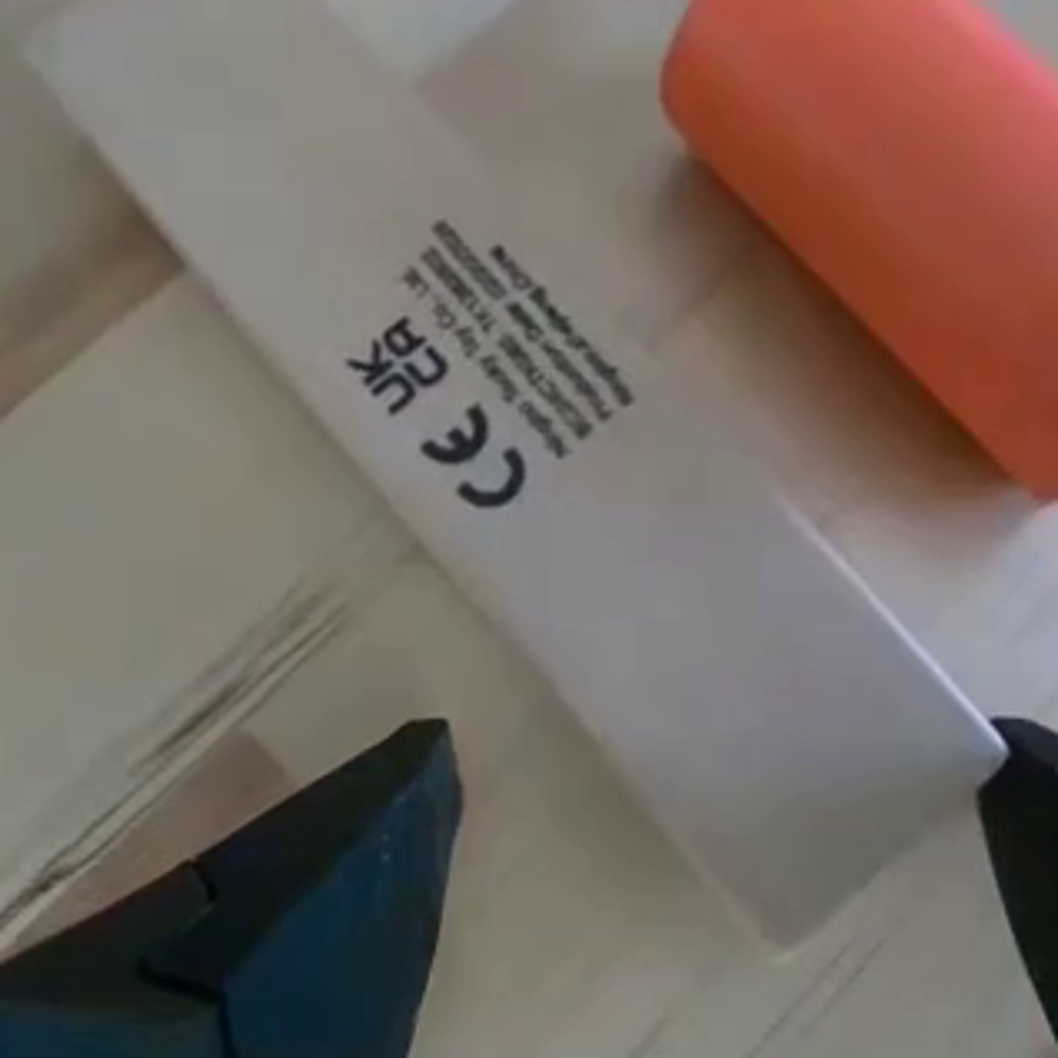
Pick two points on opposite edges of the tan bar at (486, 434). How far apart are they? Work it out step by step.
Actual span ≈ 2.6 cm
Opposite edges: (399, 513), (593, 340)
Apparent span = √((593 − 399)² + (513 − 340)²) = 260 px
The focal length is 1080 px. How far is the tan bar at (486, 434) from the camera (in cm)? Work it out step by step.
Distance = focal length × actual span / apparent span = 1080 × 2.6 / 260 = 10.8 cm
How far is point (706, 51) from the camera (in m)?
0.10
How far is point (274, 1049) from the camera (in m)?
0.07
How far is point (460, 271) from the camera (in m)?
0.11
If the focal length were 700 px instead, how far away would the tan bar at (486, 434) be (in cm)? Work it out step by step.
Distance = focal length × actual span / apparent span = 700 × 2.6 / 260 = 7.0 cm
